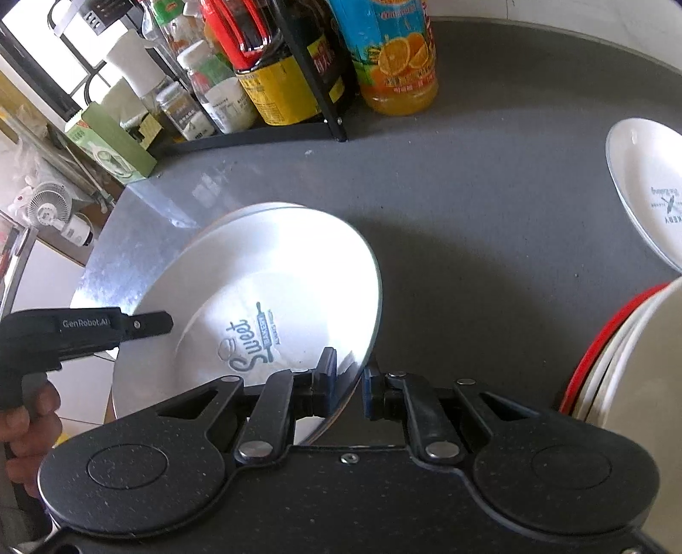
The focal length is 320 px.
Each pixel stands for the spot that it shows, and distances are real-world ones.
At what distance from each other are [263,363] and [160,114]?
16.15 inches

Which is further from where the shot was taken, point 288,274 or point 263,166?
point 263,166

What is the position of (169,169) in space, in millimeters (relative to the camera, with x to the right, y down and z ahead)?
(-286, -178, 407)

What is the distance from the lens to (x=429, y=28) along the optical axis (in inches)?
8.82

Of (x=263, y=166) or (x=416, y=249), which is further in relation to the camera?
(x=263, y=166)

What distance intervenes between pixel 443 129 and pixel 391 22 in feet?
0.393

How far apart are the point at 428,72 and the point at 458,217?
0.522 feet

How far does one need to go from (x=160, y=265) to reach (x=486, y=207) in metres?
0.352

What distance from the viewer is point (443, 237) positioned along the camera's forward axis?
9.37 inches

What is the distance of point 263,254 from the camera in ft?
0.706

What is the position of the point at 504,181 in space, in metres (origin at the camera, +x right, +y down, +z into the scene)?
(0.128, -0.088, 0.240)

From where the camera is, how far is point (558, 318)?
18.9cm

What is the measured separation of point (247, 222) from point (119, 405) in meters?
0.159

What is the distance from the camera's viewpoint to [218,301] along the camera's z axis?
219 millimetres

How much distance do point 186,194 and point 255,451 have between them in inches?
15.65

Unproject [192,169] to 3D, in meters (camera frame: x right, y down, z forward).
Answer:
(-0.228, -0.160, 0.383)

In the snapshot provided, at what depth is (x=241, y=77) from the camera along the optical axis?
0.838 ft

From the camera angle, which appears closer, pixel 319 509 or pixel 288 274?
pixel 319 509

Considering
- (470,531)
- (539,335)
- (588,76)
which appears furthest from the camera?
(588,76)

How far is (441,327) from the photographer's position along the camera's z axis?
0.214 meters

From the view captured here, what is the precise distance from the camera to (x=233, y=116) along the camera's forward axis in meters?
0.337

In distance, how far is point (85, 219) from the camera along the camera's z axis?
1.057 meters

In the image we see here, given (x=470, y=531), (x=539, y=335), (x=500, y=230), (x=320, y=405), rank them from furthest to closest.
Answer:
(x=500, y=230) → (x=539, y=335) → (x=320, y=405) → (x=470, y=531)
